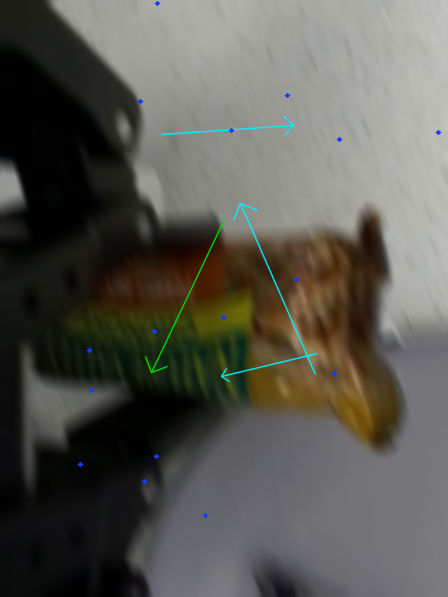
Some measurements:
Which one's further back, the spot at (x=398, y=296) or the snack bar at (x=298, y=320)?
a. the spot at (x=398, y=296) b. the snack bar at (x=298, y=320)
a.
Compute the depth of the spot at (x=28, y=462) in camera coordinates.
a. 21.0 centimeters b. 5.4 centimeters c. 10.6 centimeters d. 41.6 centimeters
c.
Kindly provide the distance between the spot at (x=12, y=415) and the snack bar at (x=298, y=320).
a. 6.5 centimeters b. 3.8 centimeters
a.
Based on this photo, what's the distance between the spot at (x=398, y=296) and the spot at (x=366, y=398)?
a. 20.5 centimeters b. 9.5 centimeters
b.
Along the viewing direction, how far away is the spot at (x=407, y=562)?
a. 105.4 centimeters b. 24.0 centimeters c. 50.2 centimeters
b.
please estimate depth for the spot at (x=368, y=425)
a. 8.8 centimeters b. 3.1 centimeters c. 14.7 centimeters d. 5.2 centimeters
c.
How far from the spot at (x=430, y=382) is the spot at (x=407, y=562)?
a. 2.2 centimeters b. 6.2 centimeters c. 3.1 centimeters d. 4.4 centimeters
b.
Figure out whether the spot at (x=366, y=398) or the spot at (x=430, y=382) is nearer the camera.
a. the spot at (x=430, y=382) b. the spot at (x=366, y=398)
b.
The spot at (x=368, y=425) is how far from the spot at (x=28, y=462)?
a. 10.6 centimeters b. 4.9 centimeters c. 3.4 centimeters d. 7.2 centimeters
d.
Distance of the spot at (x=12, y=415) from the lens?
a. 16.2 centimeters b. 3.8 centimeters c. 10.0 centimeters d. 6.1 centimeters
c.
